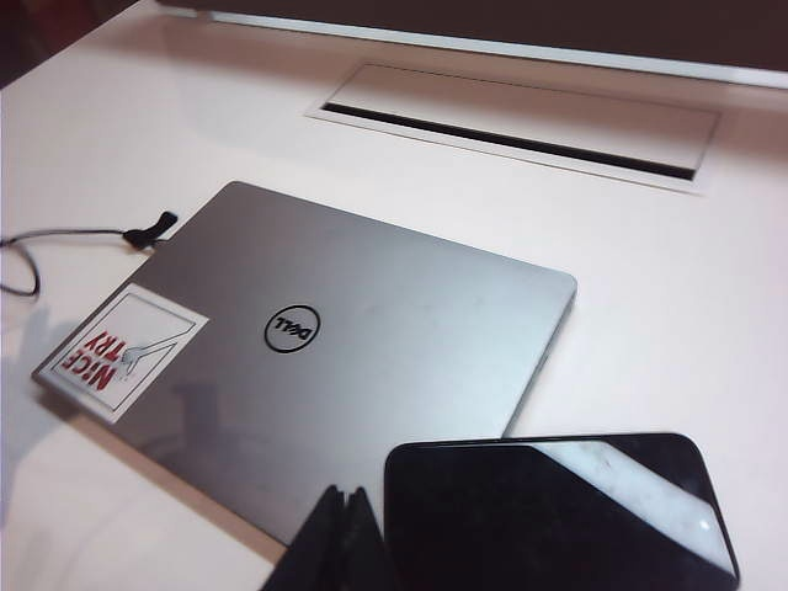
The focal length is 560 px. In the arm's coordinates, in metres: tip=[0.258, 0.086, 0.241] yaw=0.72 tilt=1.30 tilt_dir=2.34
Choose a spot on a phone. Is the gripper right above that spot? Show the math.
Phone: at (586, 511)
Spot straight below the gripper: below the image
Offset right in the image ≈ 0.069 m
Offset up in the image ≈ 0.071 m
Image right, in the arm's axes = (cos(yaw), sin(yaw)) = (cos(0.72), sin(0.72)) = (0.752, 0.659)
Image up, in the arm's axes = (-sin(yaw), cos(yaw)) = (-0.659, 0.752)
Move = offset right × image right + offset up × image up = 0.069 × (0.752, 0.659) + 0.071 × (-0.659, 0.752) = (0.005, 0.099) m
Target = tip + move = (0.258, 0.086) + (0.005, 0.099) = (0.263, 0.185) m
Length of the move = √(0.005² + 0.099²) = 0.099 m
Lined up (within 0.02 m)? 0.099 ≥ 0.02, so no
